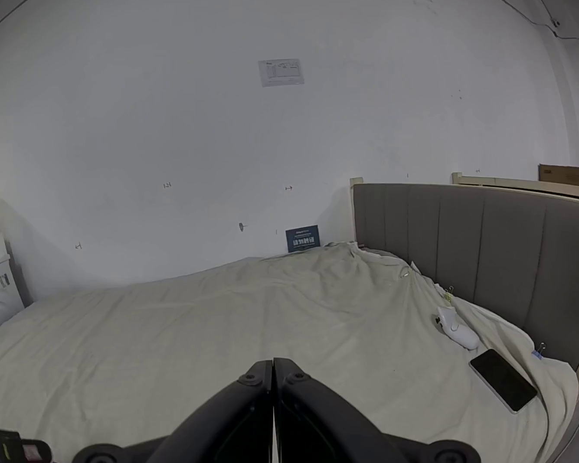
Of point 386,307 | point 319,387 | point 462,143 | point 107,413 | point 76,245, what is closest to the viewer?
point 319,387

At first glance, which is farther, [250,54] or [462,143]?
[462,143]

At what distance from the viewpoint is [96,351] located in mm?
502

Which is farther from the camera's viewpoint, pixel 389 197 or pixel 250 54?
pixel 250 54

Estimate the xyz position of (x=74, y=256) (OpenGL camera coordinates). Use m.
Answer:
(-1.255, -0.116, -1.073)

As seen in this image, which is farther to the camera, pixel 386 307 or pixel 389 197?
pixel 389 197

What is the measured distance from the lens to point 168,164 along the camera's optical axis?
44.21 inches

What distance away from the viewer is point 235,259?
126.3cm

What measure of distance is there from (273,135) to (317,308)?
91.0 cm

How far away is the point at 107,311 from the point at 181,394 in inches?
25.59

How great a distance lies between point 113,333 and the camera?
0.606 meters

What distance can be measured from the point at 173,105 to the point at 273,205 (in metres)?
0.748

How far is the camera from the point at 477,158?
147.4 cm

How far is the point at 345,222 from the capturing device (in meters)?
1.349

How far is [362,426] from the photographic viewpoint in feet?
0.172

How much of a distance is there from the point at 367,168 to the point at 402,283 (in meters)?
0.826

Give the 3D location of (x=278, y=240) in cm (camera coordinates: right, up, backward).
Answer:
(-5.7, -4.6, -129.3)

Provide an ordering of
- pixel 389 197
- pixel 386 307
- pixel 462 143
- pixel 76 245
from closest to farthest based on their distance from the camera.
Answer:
pixel 386 307 < pixel 389 197 < pixel 76 245 < pixel 462 143

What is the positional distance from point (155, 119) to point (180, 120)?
0.139 metres

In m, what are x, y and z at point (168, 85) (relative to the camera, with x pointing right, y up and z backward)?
(-0.612, 0.782, -1.049)

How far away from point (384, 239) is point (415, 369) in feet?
2.060

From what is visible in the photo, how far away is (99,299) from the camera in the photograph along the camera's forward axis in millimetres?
909

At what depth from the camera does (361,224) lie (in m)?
1.140
